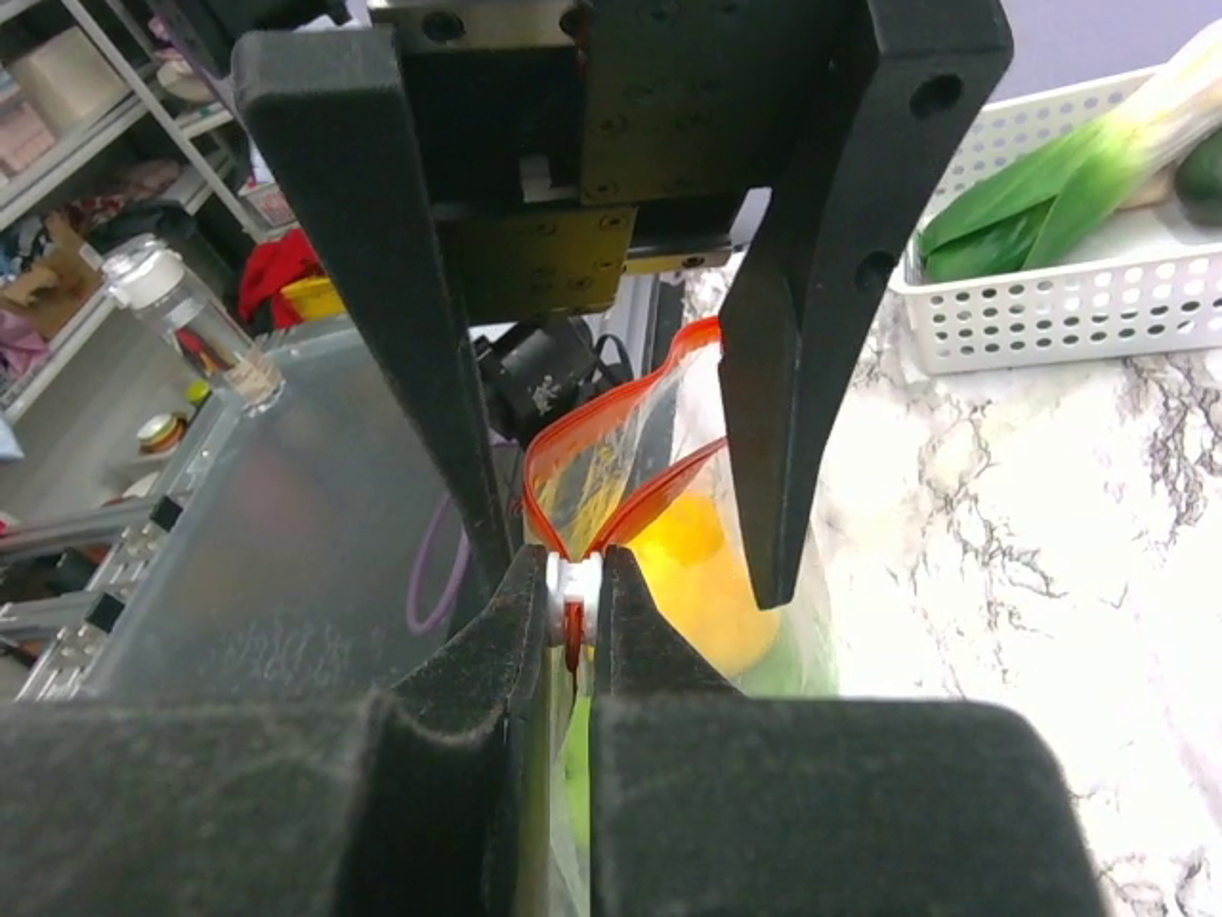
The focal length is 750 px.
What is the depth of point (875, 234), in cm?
12.7
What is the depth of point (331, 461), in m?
0.74
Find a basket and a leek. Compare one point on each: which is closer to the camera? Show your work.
Basket: pixel (1138, 291), depth ~ 42.7 cm
Leek: pixel (1016, 220), depth ~ 50.8 cm
Depths: 42.7 < 50.8
Answer: basket
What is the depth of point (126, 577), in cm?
74.0
